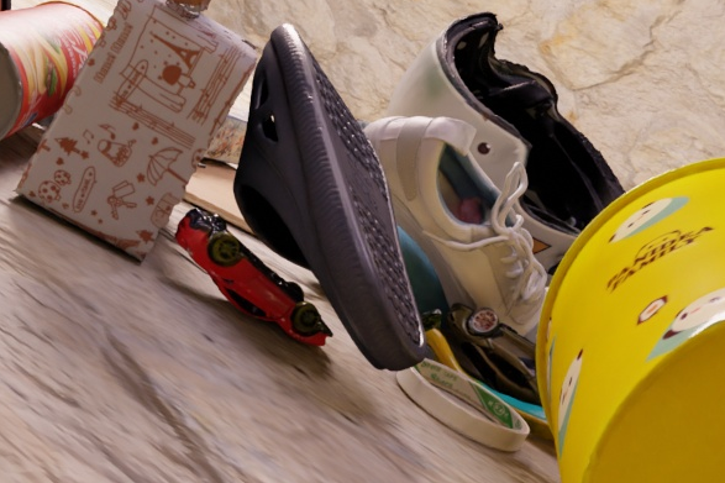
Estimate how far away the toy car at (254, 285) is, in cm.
62.7
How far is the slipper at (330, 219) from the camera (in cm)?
63.8
